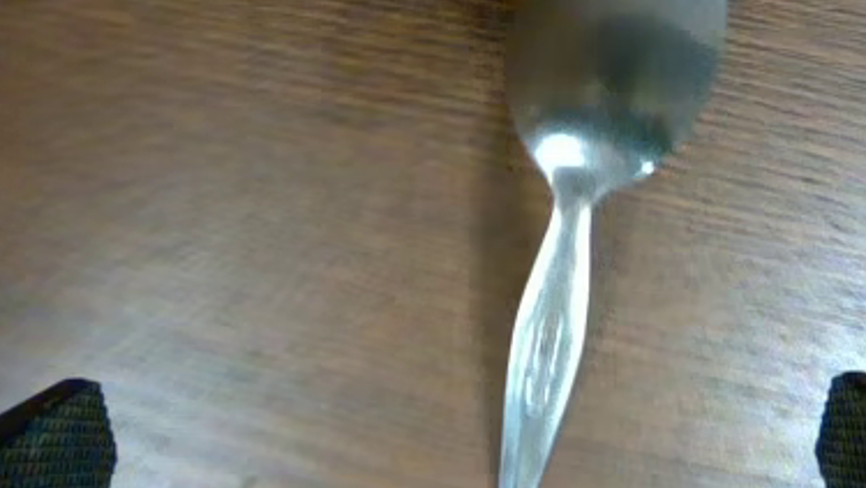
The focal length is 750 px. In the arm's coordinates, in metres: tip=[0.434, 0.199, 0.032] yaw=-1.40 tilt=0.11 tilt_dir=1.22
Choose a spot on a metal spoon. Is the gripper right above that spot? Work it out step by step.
Metal spoon: at (620, 24)
Spot straight below the gripper: (486, 262)
Error right in the picture ~ 0.018 m
Error up in the picture ~ 0.046 m
Picture right, in the arm's axes = (cos(yaw), sin(yaw)) = (cos(-1.40), sin(-1.40)) = (0.170, -0.985)
Picture up, in the arm's axes = (-sin(yaw), cos(yaw)) = (0.985, 0.170)
Move = error right * picture right + error up * picture up = 0.018 * (0.170, -0.985) + 0.046 * (0.985, 0.170) = (0.048, -0.010) m
Target = tip + move = (0.434, 0.199) + (0.048, -0.010) = (0.482, 0.189) m
Length of the move = sqrt(0.048**2 + (-0.010)**2) = 0.049 m
Lined up (within 0.02 m)? 0.049 >= 0.02, so no
